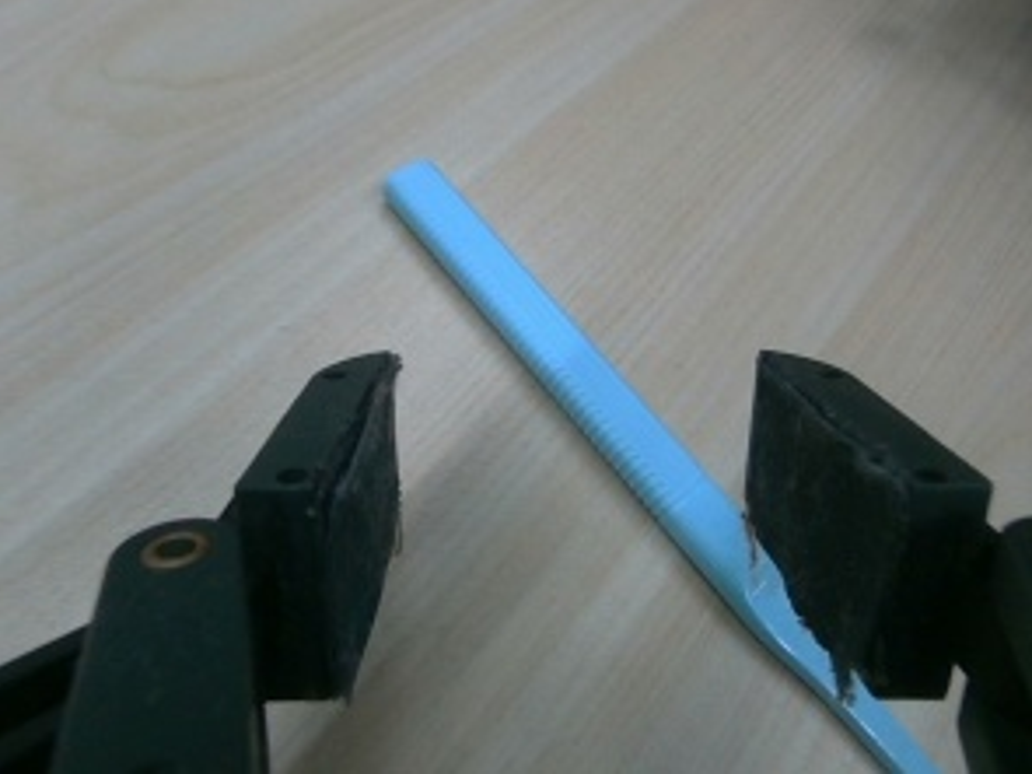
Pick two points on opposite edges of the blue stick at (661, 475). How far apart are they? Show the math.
Physical size ≈ 1.2 cm
Edges: (639, 495), (689, 452)
Apparent size = √((689 − 639)² + (495 − 452)²) = 66 px
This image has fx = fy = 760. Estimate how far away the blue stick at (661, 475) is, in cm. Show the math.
Distance = focal length × physical size / apparent size = 760 × 1.2 / 66 = 13.8 cm
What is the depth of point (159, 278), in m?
0.140
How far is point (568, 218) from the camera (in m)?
0.166
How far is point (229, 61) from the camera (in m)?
0.165
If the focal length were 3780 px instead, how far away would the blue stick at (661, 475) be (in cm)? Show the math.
Distance = focal length × physical size / apparent size = 3780 × 1.2 / 66 = 68.7 cm
